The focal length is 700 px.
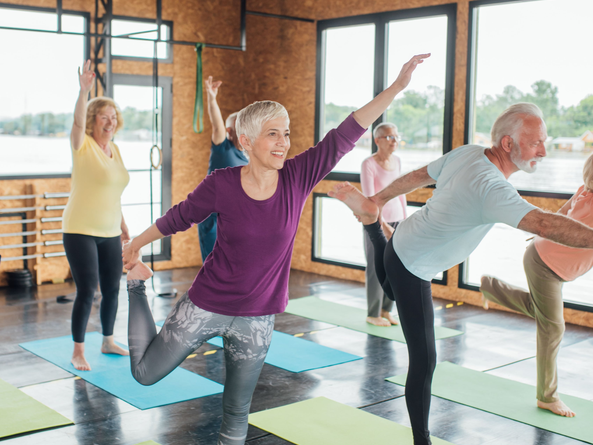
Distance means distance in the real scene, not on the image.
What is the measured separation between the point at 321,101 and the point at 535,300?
4.26 metres

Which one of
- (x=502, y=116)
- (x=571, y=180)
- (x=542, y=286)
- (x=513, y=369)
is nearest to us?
(x=502, y=116)

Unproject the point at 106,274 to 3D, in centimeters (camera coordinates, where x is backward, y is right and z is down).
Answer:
(-398, -108, 29)

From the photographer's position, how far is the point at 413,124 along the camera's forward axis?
6.58m

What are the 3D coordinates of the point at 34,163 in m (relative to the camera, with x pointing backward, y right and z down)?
(-6.55, -2.46, -0.55)

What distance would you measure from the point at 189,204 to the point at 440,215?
0.94 m

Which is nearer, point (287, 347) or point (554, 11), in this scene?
point (287, 347)

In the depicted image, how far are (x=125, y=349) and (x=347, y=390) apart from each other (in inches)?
57.7

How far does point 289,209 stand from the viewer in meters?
2.25

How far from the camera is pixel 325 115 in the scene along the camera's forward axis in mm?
7344

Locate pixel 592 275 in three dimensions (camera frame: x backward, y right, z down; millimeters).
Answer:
(-5561, 2332, 417)

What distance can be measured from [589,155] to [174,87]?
15.7 ft

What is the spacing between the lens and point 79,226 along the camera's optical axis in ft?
12.4

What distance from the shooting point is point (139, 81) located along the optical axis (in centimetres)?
713

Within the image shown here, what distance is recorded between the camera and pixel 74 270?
386cm

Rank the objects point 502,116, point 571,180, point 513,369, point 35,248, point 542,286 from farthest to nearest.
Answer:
point 35,248
point 571,180
point 513,369
point 542,286
point 502,116

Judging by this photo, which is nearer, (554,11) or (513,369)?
(513,369)

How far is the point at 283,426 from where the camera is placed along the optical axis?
130 inches

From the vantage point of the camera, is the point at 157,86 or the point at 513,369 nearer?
the point at 513,369

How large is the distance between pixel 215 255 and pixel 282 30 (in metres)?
5.70

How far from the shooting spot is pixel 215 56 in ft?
25.0

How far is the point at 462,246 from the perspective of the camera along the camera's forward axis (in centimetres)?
265

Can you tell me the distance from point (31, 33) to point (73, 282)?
2.35 metres
